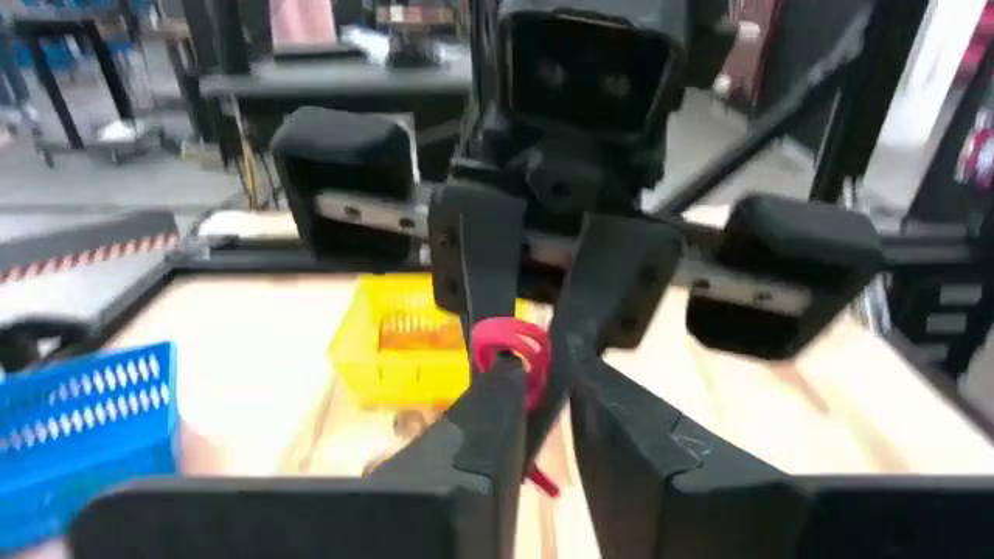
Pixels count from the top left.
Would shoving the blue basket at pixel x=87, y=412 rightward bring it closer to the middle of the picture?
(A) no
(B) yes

B

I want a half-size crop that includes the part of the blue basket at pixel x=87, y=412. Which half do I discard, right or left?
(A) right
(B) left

A

